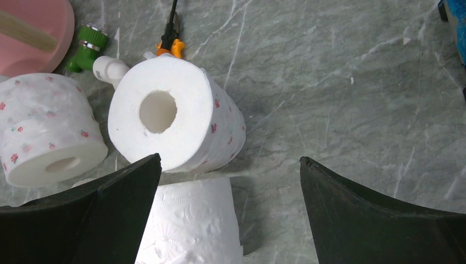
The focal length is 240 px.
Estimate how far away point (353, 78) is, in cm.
28.4
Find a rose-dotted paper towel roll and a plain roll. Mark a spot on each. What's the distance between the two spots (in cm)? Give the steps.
Rose-dotted paper towel roll: pixel (52, 146), depth ≈ 27.4 cm
Plain roll: pixel (191, 232), depth ≈ 20.6 cm
Offset in the image plane ≈ 18.8 cm
Depth offset = 27.4 - 20.6 = 6.8 cm
Distance = √(offset in the image plane² + depth offset²) = √(18.8² + 6.8²) = 20.0 cm
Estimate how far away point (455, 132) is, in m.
0.249
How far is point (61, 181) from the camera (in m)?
0.377
